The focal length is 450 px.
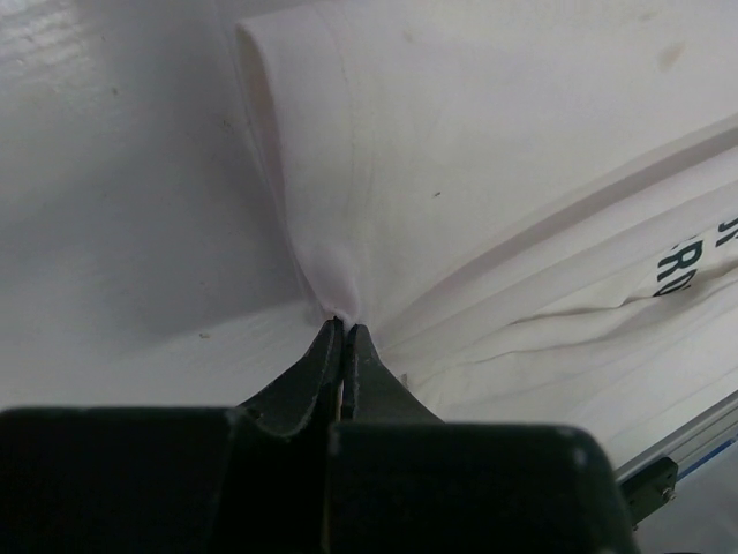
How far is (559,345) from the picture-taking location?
8.77 inches

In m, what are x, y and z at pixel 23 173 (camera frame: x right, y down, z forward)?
(-0.086, -0.027, 0.111)

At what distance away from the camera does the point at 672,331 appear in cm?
26.1

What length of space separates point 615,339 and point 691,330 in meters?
0.080

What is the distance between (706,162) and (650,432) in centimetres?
23.2

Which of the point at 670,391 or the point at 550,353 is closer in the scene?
the point at 550,353

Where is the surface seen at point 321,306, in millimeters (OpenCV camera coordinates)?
(-17, 10, 163)

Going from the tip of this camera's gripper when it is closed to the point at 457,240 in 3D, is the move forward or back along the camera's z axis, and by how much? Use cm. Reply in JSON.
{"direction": "forward", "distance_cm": 2.4}

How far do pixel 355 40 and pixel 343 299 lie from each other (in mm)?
82

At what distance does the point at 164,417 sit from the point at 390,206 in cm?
13.0

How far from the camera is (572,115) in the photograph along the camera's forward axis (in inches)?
6.55

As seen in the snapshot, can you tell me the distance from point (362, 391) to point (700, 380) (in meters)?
0.351

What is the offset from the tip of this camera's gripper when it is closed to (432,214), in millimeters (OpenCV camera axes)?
(30, -42, 15)

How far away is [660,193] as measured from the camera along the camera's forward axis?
0.201 metres

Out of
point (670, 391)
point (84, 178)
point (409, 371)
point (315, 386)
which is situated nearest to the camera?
point (315, 386)

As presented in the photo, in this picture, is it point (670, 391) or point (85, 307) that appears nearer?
point (85, 307)

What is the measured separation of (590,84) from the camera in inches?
6.43

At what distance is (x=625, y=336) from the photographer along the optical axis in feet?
0.787

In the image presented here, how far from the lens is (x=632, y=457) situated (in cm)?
35.6

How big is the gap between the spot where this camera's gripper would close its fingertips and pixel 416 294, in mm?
40

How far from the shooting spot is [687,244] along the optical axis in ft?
0.769

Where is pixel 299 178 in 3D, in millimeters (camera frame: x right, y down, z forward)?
(-21, -31, 139)

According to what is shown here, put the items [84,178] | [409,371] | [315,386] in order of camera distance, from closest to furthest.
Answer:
[315,386] → [84,178] → [409,371]

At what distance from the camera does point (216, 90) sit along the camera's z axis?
0.389 ft

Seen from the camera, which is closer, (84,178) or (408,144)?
(84,178)

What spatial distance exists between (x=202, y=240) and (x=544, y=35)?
0.129m

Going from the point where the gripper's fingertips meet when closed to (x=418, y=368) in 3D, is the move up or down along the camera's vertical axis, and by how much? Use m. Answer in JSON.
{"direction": "down", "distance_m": 0.021}
